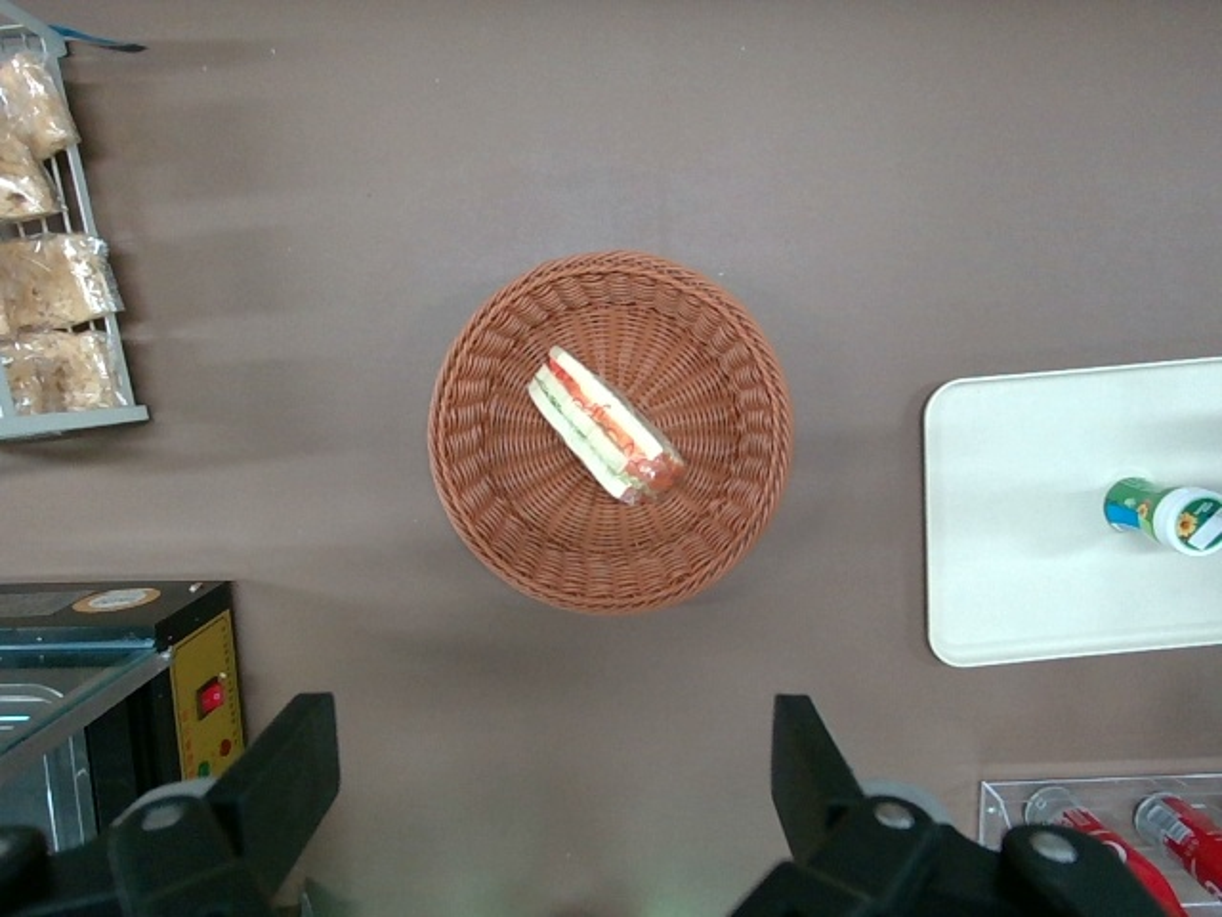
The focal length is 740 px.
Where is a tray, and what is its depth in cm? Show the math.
Pixel: (1014, 514)
Edge pixels: (1063, 372), (1087, 653)
Size in the image = √((1087 − 1063)² + (653 − 372)²) = 282 px
Real size ≈ 25.2 cm
Distance = focal length × real size ÷ size in the image = 740 × 25.2 ÷ 282 = 66.1 cm
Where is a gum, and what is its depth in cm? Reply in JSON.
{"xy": [1163, 514], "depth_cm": 55.6}
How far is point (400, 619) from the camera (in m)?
0.644
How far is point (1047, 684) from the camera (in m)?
0.663
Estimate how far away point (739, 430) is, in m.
0.597
